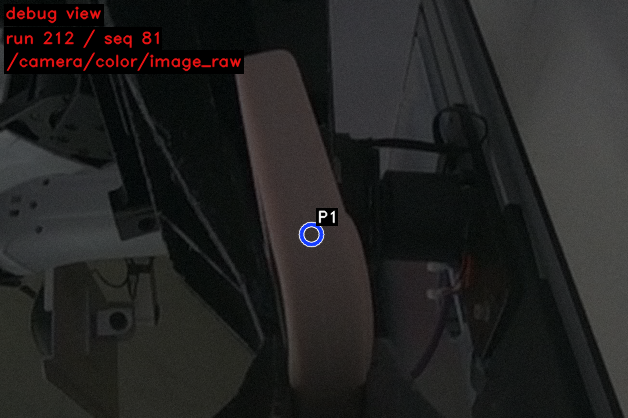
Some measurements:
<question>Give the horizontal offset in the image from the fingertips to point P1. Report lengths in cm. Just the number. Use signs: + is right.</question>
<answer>-0.3</answer>
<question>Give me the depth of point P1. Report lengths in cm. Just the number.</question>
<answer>11.5</answer>
